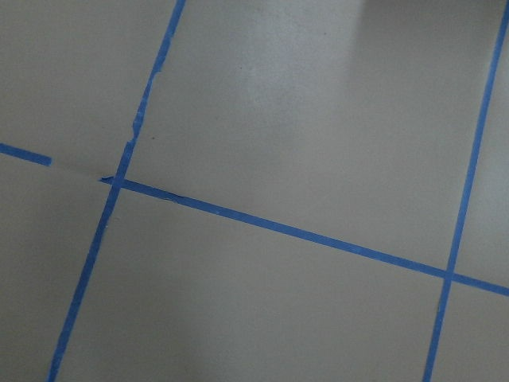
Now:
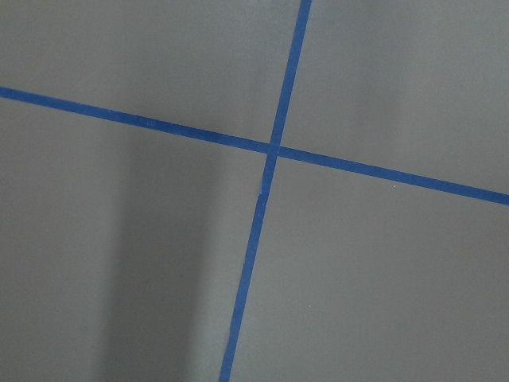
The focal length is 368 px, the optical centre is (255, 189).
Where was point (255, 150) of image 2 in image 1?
[435, 275]
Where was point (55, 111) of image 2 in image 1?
[279, 235]
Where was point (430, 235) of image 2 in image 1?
out of view
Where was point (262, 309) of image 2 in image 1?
out of view
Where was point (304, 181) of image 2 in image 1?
[470, 302]
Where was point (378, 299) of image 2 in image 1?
out of view
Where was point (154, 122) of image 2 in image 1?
[359, 249]
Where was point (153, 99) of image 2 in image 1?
[359, 229]
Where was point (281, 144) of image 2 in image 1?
[454, 271]
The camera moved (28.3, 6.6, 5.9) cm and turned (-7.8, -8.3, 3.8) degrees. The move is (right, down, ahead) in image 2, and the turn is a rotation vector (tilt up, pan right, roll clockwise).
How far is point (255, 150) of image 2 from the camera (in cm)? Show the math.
Same point in image 1: (435, 275)
Lens distortion: small
With the camera's turn undone = (435, 275) rotated by (7.8, 8.3, -3.8) degrees = (506, 214)
Disparity in x = 506 - 255 = 251 px
Pixels from centre = 506 - 255 = 251 px
Depth = (focal length * move right - pixels from centre * move ahead) / disparity = (368 * 28.3 - 251 * 5.9) / 251 = (10414.4 - 1480.9) / 251 = 8933.5 / 251 = 35.6 cm
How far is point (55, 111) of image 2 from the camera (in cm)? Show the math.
Same point in image 1: (279, 235)
Lens distortion: small
With the camera's turn undone = (279, 235) rotated by (7.8, 8.3, -3.8) degrees = (334, 182)
Disparity in x = 334 - 55 = 279 px
Pixels from centre = 334 - 255 = 79 px
Depth = (focal length * move right - pixels from centre * move ahead) / disparity = (368 * 28.3 - 79 * 5.9) / 279 = (10414.4 - 466.1) / 279 = 9948.3 / 279 = 35.7 cm
